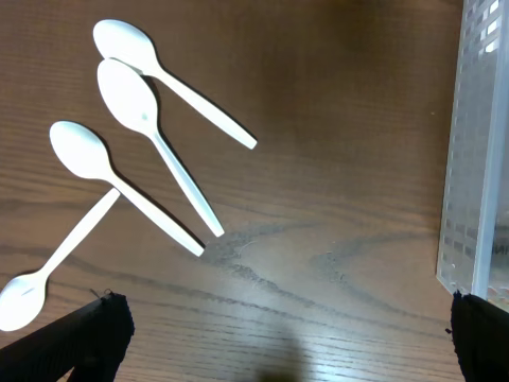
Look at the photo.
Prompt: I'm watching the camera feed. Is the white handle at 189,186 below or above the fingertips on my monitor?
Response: Above.

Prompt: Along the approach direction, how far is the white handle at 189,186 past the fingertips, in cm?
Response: Approximately 19.1 centimeters.

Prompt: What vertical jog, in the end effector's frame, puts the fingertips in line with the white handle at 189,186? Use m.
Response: Down by 0.051 meters.

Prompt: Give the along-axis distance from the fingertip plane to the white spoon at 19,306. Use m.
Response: Approximately 0.153 meters.

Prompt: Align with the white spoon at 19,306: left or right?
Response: Left.

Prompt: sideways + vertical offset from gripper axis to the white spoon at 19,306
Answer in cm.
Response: Left by 23.5 centimeters / down by 15.0 centimeters.

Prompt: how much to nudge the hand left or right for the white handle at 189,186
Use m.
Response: Left by 0.082 meters.

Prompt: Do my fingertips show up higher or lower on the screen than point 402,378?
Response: Higher.

